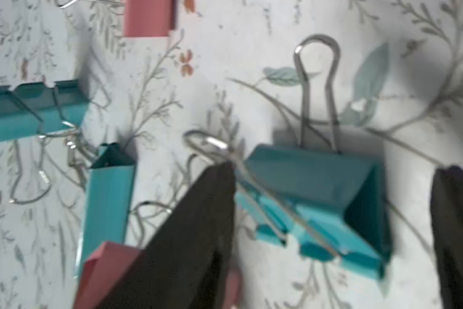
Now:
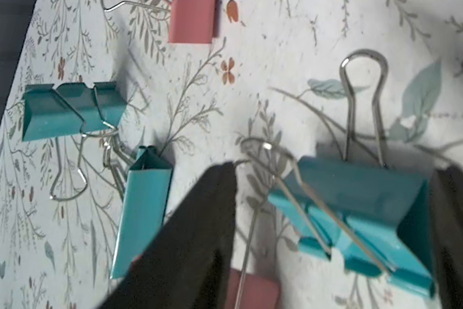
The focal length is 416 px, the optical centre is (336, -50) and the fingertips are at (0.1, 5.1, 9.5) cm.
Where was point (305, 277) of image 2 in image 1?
[264, 264]
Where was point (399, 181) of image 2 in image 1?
[351, 165]
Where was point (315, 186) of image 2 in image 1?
[265, 174]
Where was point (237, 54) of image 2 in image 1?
[195, 46]
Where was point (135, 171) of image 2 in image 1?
[97, 169]
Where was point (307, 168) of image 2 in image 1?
[265, 157]
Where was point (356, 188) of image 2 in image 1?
[311, 175]
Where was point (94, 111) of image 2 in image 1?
[53, 111]
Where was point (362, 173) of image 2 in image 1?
[317, 159]
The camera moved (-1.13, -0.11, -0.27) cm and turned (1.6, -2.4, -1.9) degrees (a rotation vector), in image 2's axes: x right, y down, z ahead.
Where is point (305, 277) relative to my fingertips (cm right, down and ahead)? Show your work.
Match in image 1: (264, 264)
Lens distortion: small
Without the rotation = (264, 264) rotated by (-1.6, 2.4, 1.9) degrees = (270, 278)
Parallax in x = 270 - 305 = -35 px
Pixels from centre = 270 - 336 = -66 px
Depth = (focal length * move right - pixels from centre * move ahead) / parallax = (416 * (-1.13) - (-66) * (-0.27)) / (-35) = (-470.08 - 17.82) / (-35) = -487.9 / (-35) = 13.9 cm
Right of the camera ≈ -1.0 cm
Down from the camera ≈ 10.2 cm
Offset = (right, down, depth) - fingertips = (-1.0, 10.2, 13.9) - (0.1, 5.1, 9.5) = (-1.1, 5.1, 4.4) cm
Would closing now pinch that exact spot? no
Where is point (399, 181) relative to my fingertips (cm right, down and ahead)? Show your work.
Match in image 1: (351, 165)
Lens distortion: small
Without the rotation = (351, 165) rotated by (-1.6, 2.4, 1.9) degrees = (361, 181)
Parallax in x = 361 - 399 = -38 px
Pixels from centre = 361 - 336 = 25 px
Depth = (focal length * move right - pixels from centre * move ahead) / parallax = (416 * (-1.13) - 25 * (-0.27)) / (-38) = (-470.08 - (-6.75)) / (-38) = -463.33 / (-38) = 12.2 cm
Right of the camera ≈ 1.9 cm
Down from the camera ≈ 6.3 cm
Offset = (right, down, depth) - fingertips = (1.9, 6.3, 12.2) - (0.1, 5.1, 9.5) = (1.8, 1.2, 2.7) cm
Would closing now pinch that exact spot? no
